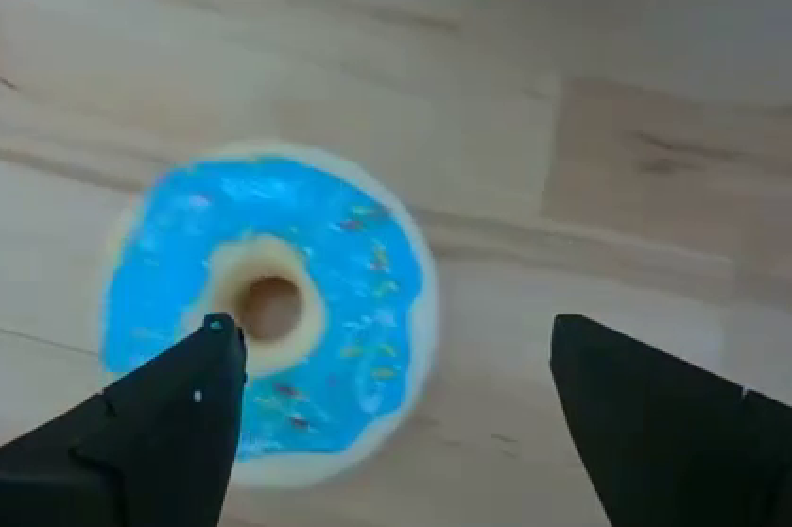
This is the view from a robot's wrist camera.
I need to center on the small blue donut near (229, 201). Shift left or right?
left
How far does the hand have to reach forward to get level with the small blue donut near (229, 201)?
0.040m
